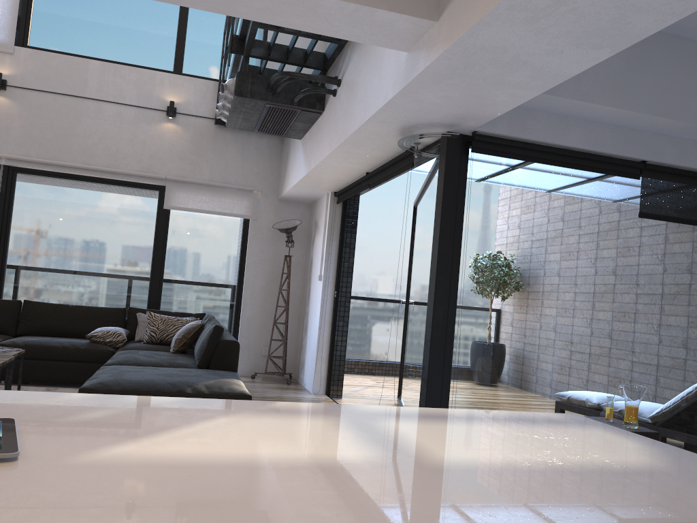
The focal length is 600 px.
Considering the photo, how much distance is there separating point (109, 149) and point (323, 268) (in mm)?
2692

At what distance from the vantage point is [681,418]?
414cm

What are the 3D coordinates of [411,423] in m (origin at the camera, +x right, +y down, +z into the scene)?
(0.15, 0.35, 1.40)

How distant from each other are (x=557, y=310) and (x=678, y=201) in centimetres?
113

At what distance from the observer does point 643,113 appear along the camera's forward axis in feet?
11.8

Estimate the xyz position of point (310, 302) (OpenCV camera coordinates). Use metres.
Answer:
(-0.41, 0.34, 6.58)

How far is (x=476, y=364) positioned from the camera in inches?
147

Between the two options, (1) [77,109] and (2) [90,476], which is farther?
(1) [77,109]

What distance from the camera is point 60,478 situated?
81 centimetres

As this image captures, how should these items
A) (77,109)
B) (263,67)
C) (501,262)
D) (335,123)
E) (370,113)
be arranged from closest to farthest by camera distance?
(370,113), (501,262), (335,123), (263,67), (77,109)

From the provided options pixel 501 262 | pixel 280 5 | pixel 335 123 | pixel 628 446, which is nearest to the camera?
pixel 628 446

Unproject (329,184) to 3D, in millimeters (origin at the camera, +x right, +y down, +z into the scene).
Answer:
(-179, -822, 5775)

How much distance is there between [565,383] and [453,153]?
165 cm

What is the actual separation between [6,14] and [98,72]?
1034 mm

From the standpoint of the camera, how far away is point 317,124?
509 centimetres

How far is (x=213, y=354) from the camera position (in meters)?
4.63

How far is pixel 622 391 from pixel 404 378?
2101 millimetres

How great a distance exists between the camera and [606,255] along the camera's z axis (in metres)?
4.01

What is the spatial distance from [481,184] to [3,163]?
16.7 ft

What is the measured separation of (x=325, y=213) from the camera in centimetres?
621

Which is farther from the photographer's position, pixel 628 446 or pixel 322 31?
pixel 322 31

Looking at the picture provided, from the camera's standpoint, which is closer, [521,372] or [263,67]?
[521,372]

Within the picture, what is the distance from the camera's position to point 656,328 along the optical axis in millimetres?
4101
